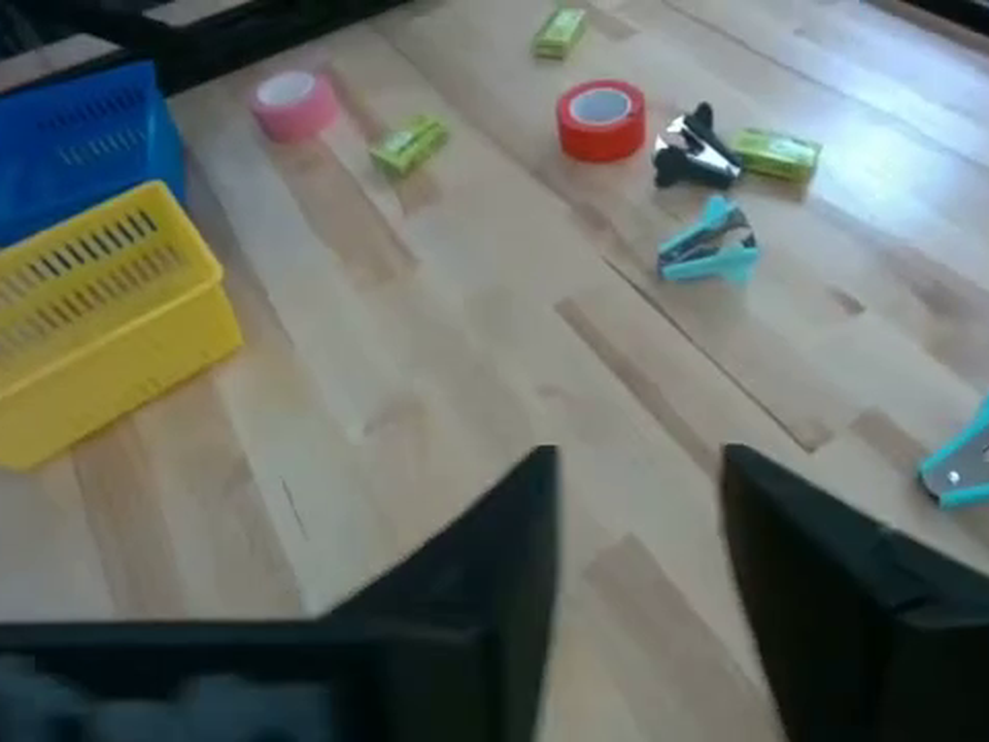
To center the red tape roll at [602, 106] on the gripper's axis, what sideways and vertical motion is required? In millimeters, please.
4 millimeters left, then 62 millimeters up
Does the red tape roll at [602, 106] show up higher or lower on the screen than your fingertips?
higher
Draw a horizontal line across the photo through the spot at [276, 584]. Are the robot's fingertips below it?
no
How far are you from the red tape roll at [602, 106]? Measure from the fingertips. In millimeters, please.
407 millimeters
